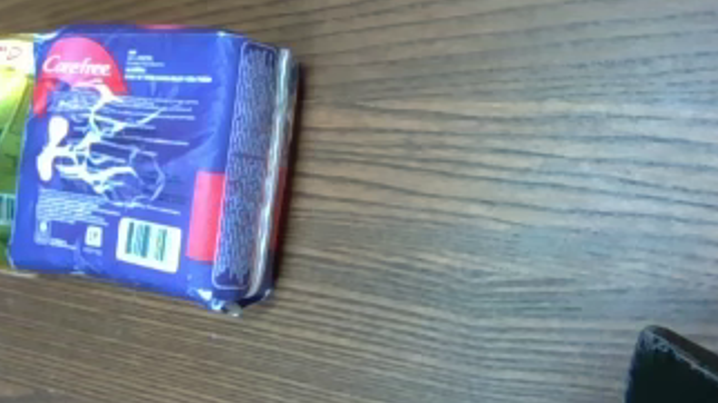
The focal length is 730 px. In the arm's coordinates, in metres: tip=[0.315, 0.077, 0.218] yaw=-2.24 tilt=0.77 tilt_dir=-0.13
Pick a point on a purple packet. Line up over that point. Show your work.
Purple packet: at (161, 101)
Where the gripper would land: (524, 289)
Error right in the picture ≈ -0.144 m
Error up in the picture ≈ 0.082 m
Picture right, in the arm's axes = (cos(yaw), sin(yaw)) = (cos(-2.24), sin(-2.24)) = (-0.620, -0.784)
Picture up, in the arm's axes = (-sin(yaw), cos(yaw)) = (0.784, -0.620)
Move = error right × picture right + error up × picture up = -0.144 × (-0.620, -0.784) + 0.082 × (0.784, -0.620) = (0.154, 0.062) m
Goal = tip + move = (0.315, 0.077) + (0.154, 0.062) = (0.469, 0.139) m
Length of the move = √(0.154² + 0.062²) = 0.166 m
Lined up already (within 0.02 m)? 0.166 ≥ 0.02, so no
